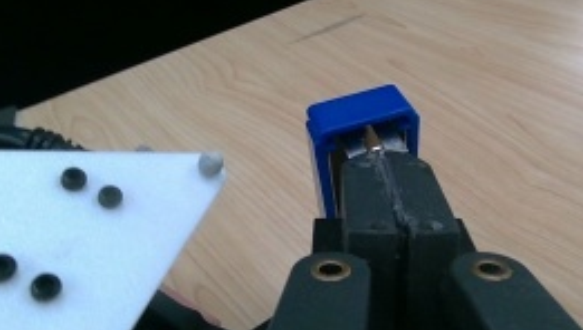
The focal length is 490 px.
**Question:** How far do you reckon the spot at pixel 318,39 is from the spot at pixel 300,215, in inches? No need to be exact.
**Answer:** 9 in

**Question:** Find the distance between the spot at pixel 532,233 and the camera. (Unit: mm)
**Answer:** 238 mm

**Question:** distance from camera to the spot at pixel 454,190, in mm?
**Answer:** 270 mm

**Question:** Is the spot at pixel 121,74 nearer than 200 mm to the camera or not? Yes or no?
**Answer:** no

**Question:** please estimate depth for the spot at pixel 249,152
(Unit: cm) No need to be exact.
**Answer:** 33 cm

